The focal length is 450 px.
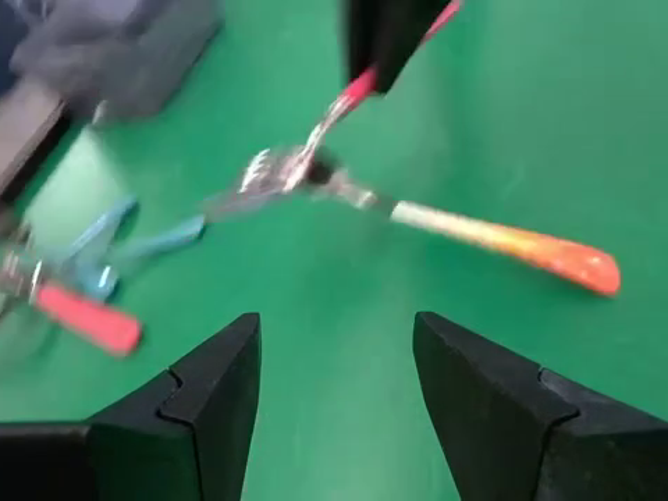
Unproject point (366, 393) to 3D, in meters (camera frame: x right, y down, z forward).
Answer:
(0.015, 0.070, 0.222)

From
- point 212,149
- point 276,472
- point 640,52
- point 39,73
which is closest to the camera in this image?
point 276,472

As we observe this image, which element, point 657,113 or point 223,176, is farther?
point 223,176

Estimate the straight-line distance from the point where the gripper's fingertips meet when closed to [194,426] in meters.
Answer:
0.056

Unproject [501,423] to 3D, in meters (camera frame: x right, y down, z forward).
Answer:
(0.026, 0.027, 0.071)

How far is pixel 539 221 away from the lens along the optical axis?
254 mm

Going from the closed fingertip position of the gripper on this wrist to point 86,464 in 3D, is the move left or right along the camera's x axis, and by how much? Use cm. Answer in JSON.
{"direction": "left", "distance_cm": 2.0}

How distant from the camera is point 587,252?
0.705ft

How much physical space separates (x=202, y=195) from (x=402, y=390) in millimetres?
214

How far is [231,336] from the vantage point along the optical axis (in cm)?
9.0

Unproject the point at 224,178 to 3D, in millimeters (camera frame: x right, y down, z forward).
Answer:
(-86, -56, 348)

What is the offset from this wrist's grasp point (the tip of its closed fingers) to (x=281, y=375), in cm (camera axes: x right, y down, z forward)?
(-2.9, 4.6, 12.9)

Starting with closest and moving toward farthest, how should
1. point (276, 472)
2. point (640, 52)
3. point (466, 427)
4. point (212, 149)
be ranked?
point (466, 427) → point (276, 472) → point (640, 52) → point (212, 149)

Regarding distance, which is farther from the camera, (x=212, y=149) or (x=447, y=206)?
(x=212, y=149)

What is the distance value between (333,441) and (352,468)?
0.59 inches

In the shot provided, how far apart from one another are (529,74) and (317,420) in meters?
0.270

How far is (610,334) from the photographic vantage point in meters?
0.210

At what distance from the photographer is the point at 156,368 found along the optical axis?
26.2 centimetres

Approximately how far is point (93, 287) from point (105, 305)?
2.0 cm

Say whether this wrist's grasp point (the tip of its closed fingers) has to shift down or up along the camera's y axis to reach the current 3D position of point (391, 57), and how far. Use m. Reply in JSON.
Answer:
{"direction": "up", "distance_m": 0.115}

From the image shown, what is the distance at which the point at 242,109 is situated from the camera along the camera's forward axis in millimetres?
397

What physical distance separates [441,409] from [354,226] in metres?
0.199

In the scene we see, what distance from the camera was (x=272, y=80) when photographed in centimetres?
41.1

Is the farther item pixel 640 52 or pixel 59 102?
pixel 59 102

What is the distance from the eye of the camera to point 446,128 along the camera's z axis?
31.4 centimetres

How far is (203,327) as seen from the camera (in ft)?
0.886

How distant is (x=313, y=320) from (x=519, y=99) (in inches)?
8.00
